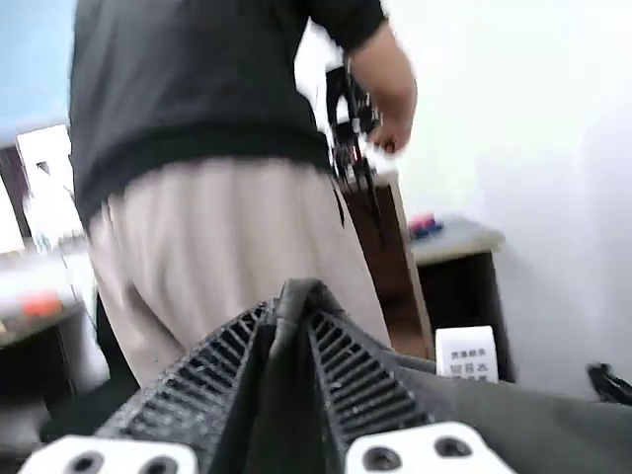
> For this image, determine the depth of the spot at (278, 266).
412 mm.
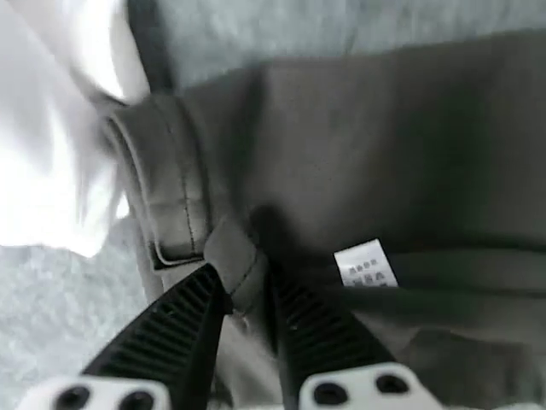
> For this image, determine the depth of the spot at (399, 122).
122 mm.
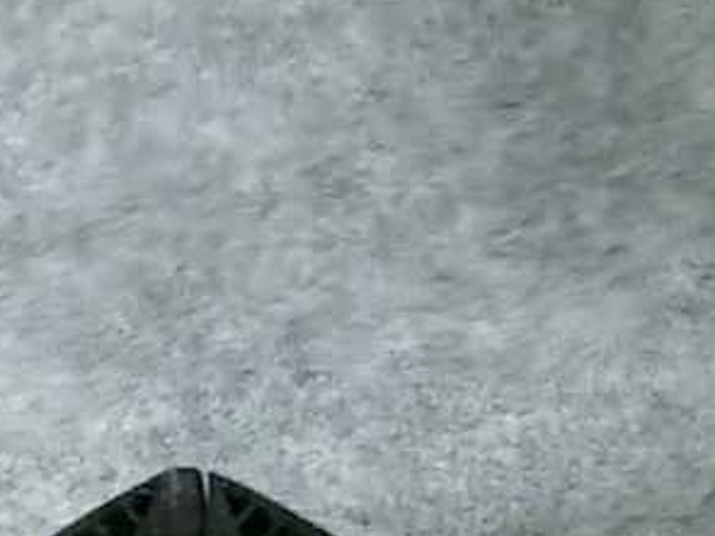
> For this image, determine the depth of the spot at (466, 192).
201 mm.
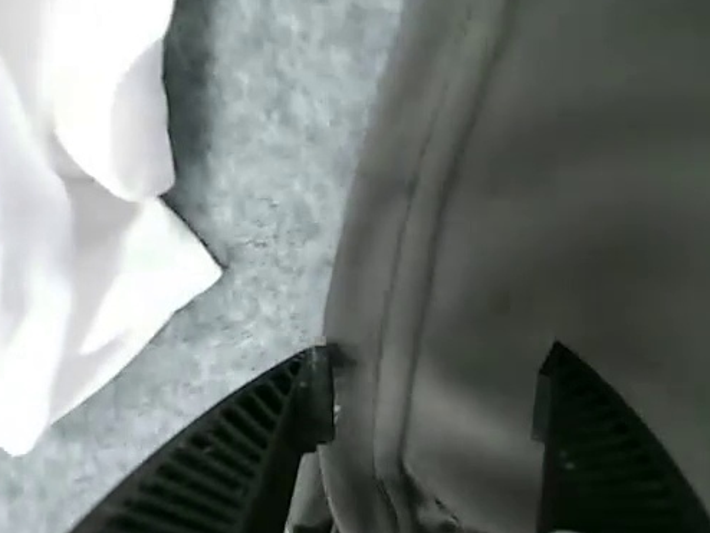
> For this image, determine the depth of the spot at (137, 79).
114 mm.
